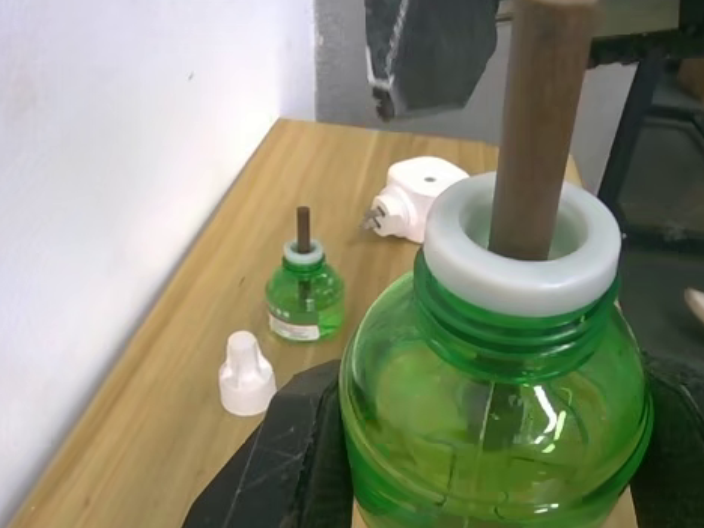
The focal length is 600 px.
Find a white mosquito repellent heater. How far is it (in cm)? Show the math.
Pixel: (414, 194)
Edge pixels: (383, 237), (437, 158)
Apparent size = sqrt((437 - 383)^2 + (237 - 158)^2) = 96 px
Real size: about 6.9 cm
Depth = focal length * real size / apparent size = 600 * 6.9 / 96 = 43.1 cm
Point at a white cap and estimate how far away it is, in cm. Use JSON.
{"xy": [247, 375], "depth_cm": 28.6}
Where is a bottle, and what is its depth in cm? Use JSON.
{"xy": [494, 414], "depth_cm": 6.9}
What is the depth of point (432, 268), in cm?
6.6
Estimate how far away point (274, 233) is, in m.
0.420
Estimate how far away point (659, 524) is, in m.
0.077
